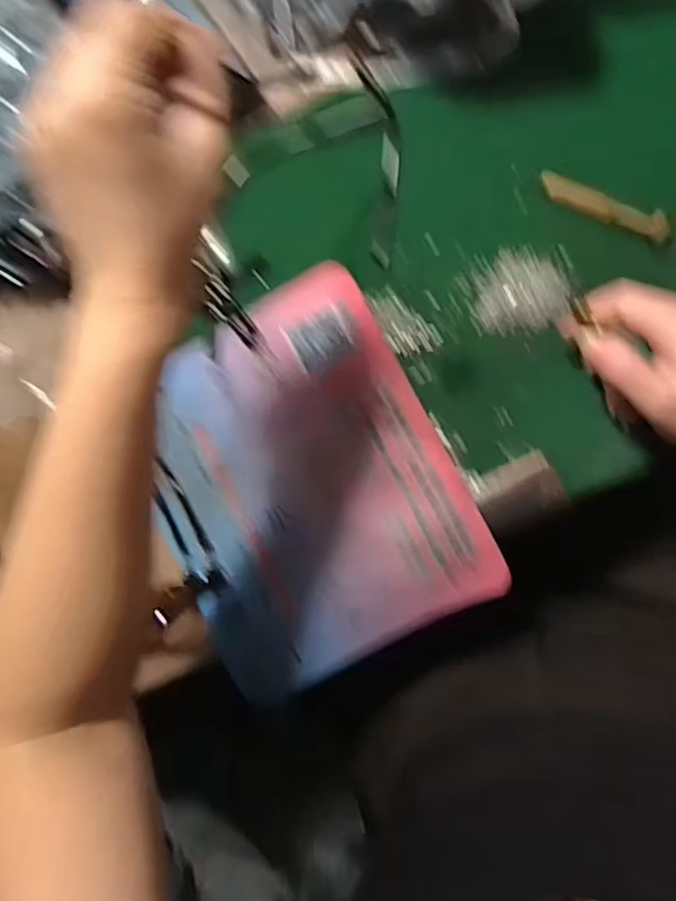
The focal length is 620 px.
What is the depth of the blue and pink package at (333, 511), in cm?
41.3
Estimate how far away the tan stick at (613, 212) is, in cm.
38.1
